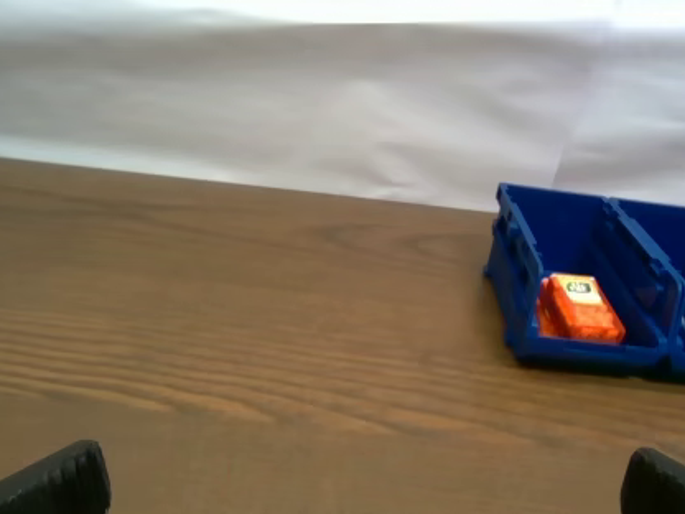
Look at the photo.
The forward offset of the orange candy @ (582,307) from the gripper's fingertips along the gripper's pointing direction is 27 cm.
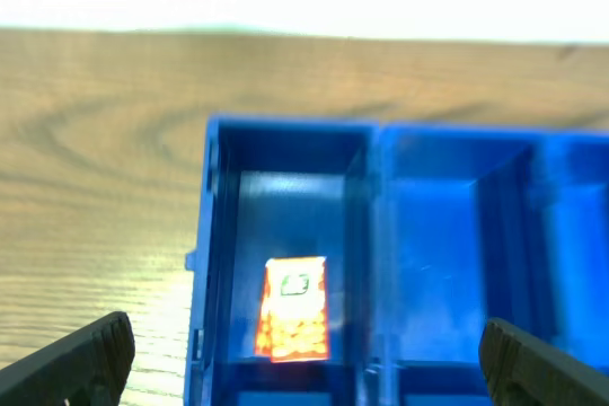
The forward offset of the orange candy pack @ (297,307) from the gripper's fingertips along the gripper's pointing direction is 9 cm.
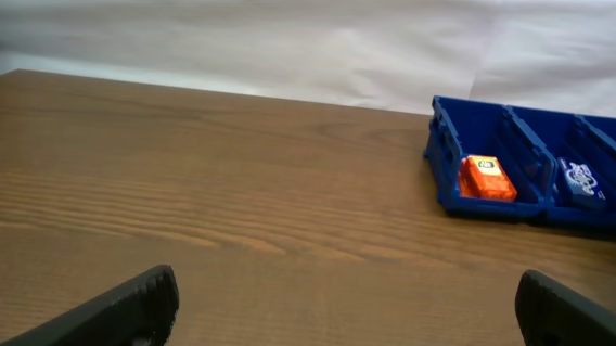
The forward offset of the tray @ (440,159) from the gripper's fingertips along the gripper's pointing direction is 31 cm.
